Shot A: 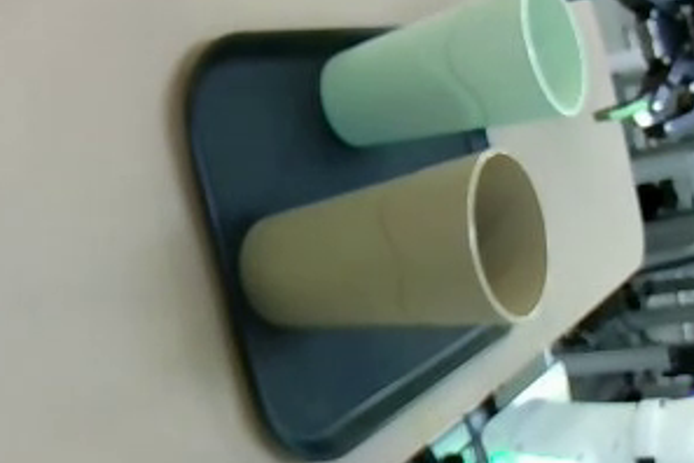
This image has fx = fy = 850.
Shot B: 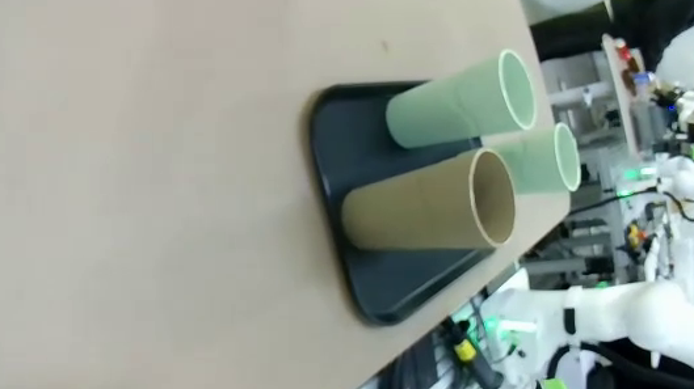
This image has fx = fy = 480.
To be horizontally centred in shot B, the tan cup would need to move left.
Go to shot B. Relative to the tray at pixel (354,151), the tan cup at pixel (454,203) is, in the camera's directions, 8.8 centimeters right, 6.2 centimeters down and 12.8 centimeters back.
